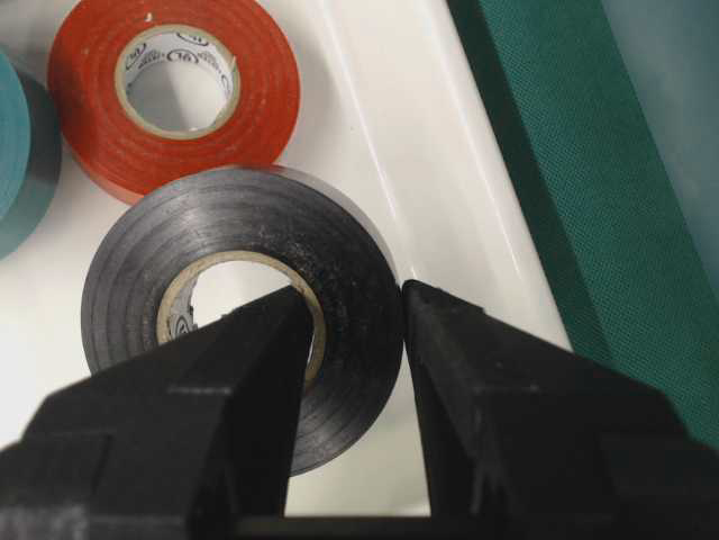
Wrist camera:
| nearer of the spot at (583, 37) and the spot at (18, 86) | the spot at (18, 86) |
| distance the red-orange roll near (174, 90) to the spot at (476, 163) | 10.1 cm |
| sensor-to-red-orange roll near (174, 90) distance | 22.3 cm |
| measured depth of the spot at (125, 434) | 8.0 cm |
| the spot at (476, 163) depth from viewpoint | 24.6 cm |
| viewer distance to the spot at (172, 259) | 15.0 cm |
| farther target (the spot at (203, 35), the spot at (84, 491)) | the spot at (203, 35) |
